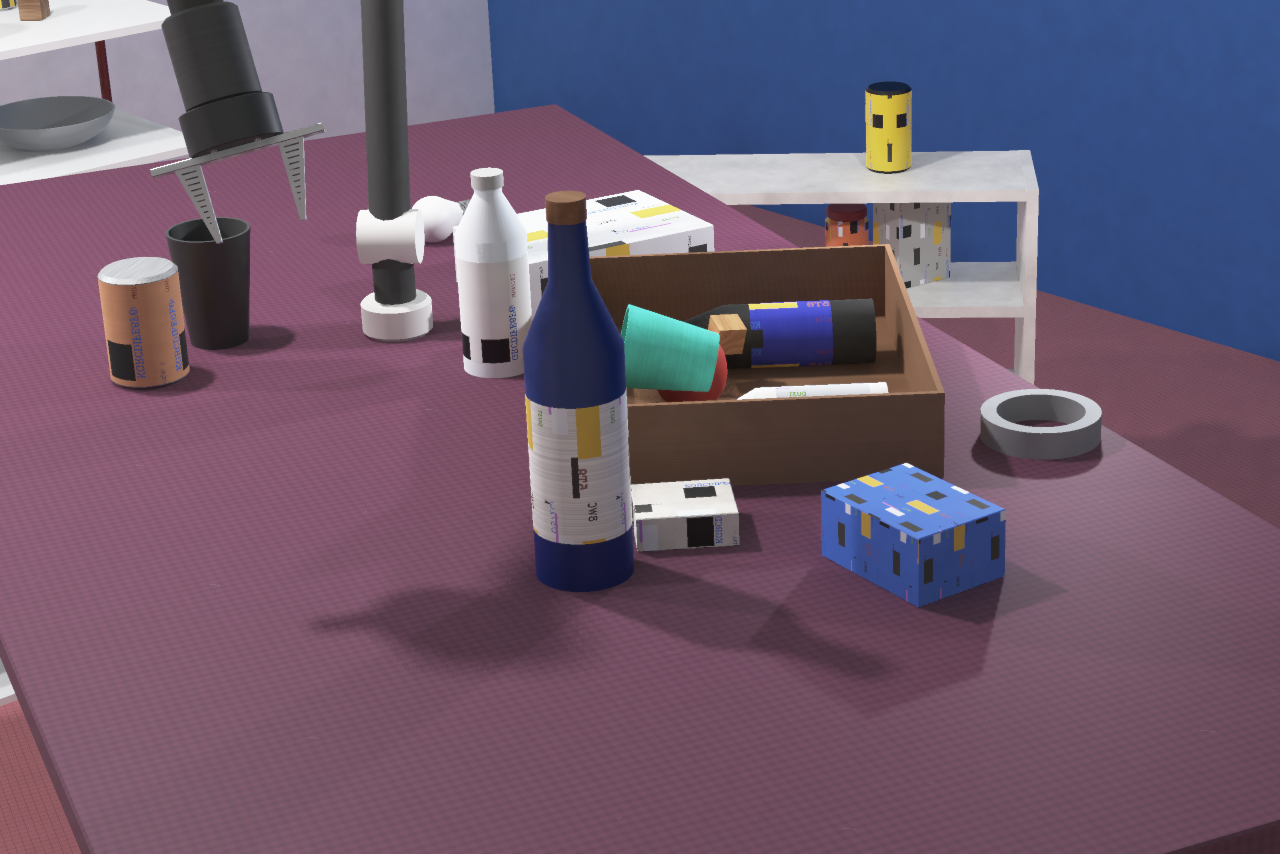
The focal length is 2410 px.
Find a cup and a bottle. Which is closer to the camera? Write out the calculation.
Cup: pixel (213, 280), depth ≈ 232.7 cm
Bottle: pixel (577, 418), depth ≈ 177.5 cm
Comparison: 177.5 < 232.7
Closer: bottle
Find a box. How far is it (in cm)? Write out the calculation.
Location: (684, 515)
Opposite edges: (632, 518), (737, 511)
Size in the image = √((737 - 632)² + (518 - 511)²) = 105 px
Actual size ≈ 8.2 cm
Depth = focal length · actual size / size in the image = 2410 · 8.2 / 105 = 188.2 cm
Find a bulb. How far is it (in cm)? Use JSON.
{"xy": [440, 216], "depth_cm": 262.8}
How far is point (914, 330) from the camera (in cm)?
212.6
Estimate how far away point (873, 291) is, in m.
2.359
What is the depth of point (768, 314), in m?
2.218
